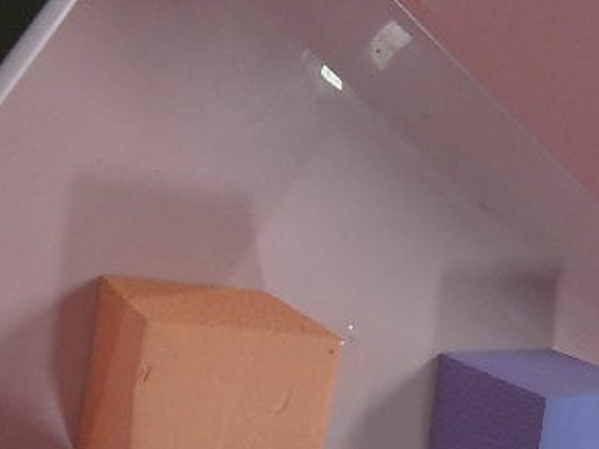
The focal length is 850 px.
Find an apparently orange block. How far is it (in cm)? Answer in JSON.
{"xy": [212, 380], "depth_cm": 23.9}
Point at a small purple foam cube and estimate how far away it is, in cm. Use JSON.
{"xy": [545, 438], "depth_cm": 29.2}
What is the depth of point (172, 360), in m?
0.233
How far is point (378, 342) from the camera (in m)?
0.331
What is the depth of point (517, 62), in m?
0.302
